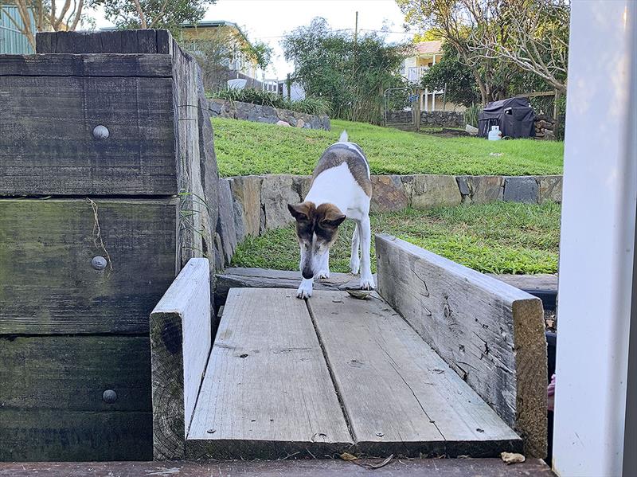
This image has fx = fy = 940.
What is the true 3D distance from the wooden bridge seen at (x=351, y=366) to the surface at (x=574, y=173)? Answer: My estimate is 0.42 metres.
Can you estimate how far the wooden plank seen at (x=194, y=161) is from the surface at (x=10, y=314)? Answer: That's roughly 0.36 metres.
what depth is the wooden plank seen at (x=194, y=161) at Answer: The wooden plank seen at (x=194, y=161) sits about 1.46 metres away.
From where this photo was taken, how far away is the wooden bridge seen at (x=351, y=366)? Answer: Its depth is about 1.31 metres.
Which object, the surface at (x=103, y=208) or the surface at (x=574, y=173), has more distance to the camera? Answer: The surface at (x=103, y=208), it's more distant.
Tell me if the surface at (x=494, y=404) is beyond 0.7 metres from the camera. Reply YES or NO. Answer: YES
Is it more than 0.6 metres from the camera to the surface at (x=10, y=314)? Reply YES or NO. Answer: YES
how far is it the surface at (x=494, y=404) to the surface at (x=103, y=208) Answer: About 0.59 metres apart.
